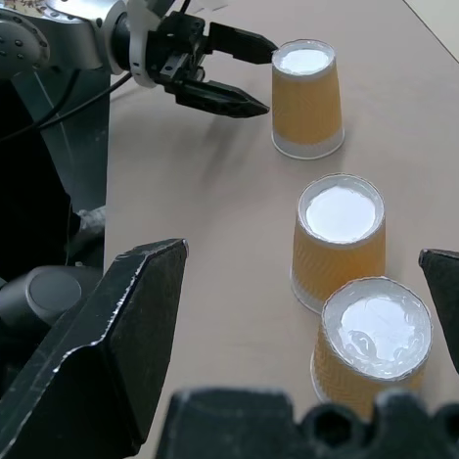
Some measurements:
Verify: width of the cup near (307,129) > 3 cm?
Yep
